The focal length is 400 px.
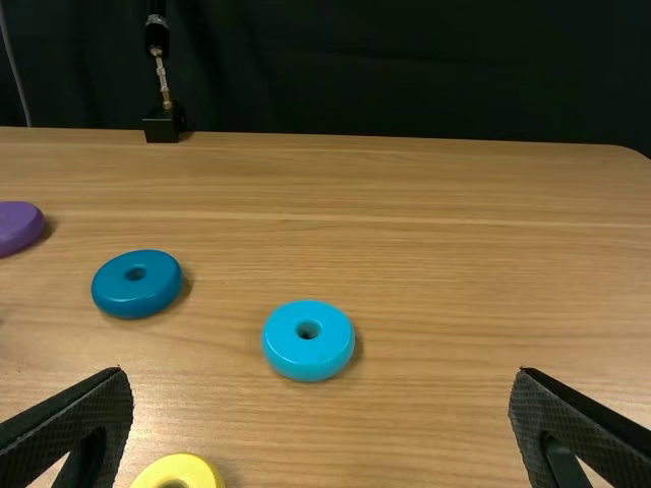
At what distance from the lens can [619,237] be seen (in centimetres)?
40.1

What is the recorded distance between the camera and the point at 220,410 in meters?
0.241

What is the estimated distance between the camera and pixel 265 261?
357 mm

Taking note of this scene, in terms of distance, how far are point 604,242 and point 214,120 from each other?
619 millimetres

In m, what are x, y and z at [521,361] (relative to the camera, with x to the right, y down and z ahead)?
(0.142, 0.081, 0.275)

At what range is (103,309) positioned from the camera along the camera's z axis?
0.959 ft

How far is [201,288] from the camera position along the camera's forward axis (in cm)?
32.7

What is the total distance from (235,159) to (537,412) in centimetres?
49.5

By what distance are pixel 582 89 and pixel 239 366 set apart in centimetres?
67.7

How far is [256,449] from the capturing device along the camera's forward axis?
0.730 feet

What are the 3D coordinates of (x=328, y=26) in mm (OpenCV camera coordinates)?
(14, -342, 613)

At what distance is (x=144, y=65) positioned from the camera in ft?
2.171

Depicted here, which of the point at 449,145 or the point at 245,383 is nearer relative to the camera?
the point at 245,383

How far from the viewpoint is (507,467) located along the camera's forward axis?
0.217m

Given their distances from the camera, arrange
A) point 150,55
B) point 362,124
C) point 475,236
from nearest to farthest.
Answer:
point 475,236, point 150,55, point 362,124

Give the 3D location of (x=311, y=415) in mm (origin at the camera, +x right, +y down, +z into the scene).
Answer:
(-4, 103, 240)

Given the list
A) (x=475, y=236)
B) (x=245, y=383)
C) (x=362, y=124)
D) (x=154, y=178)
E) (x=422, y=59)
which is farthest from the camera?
(x=362, y=124)

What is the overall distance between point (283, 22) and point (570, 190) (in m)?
0.481

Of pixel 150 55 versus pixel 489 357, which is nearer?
pixel 489 357

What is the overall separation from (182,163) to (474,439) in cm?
45.0

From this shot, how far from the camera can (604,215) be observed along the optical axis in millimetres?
436

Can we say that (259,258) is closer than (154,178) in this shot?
Yes

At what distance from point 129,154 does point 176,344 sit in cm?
35.6
